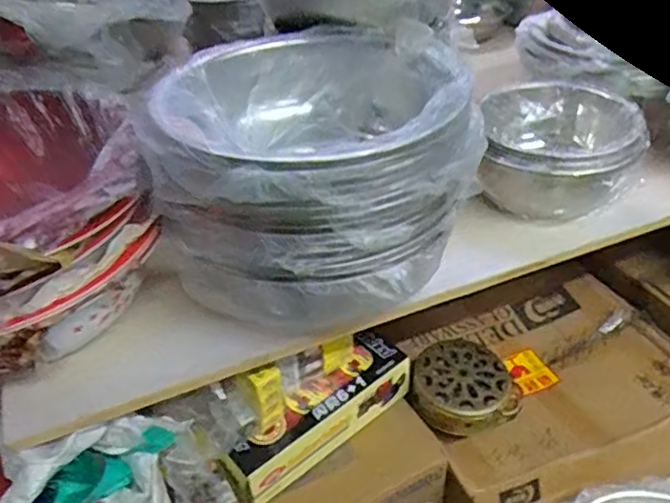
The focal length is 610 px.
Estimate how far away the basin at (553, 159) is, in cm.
90.7
